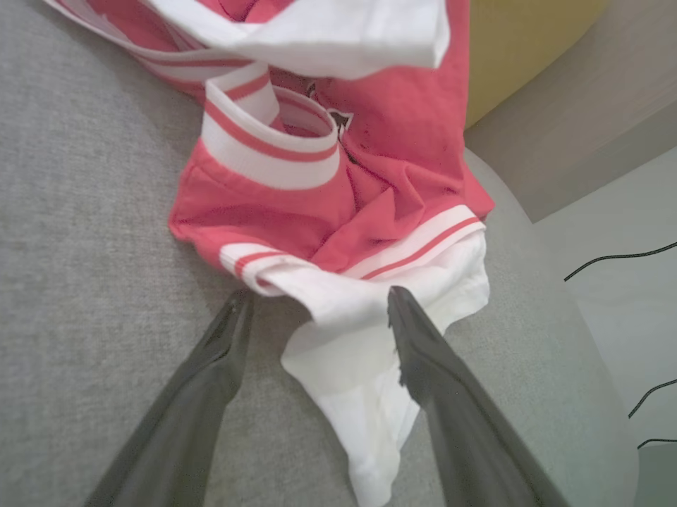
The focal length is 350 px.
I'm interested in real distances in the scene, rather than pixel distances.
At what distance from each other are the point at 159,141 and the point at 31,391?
9.7 centimetres

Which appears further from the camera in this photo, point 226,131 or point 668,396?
point 668,396

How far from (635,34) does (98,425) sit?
77.6 cm

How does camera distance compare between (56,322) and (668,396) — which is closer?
(56,322)

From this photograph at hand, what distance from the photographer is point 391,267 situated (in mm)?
149

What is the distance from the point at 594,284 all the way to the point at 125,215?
2.778ft

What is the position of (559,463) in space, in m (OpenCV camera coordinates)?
(0.151, 0.144, 0.231)

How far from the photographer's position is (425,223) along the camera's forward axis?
0.571ft

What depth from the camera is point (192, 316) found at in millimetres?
107

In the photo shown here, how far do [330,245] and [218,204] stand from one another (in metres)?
0.052

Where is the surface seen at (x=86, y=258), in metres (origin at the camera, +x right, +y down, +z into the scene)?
(-0.073, 0.001, 0.094)

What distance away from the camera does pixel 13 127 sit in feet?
0.321

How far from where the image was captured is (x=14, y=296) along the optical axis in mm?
79

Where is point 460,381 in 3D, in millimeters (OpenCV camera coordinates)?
(26, 27, 73)

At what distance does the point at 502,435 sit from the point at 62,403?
0.319 feet

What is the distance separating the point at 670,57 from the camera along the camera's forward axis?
503mm

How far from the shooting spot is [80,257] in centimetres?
9.4

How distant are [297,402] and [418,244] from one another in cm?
8.9

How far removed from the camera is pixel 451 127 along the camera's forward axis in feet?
0.584

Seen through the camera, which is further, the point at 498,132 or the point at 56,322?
the point at 498,132

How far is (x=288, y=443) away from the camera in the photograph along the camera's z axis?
0.110 m

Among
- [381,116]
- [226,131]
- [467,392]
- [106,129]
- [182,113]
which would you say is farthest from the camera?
[381,116]

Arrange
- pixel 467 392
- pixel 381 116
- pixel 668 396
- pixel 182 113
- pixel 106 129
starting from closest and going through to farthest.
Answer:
pixel 467 392
pixel 106 129
pixel 182 113
pixel 381 116
pixel 668 396
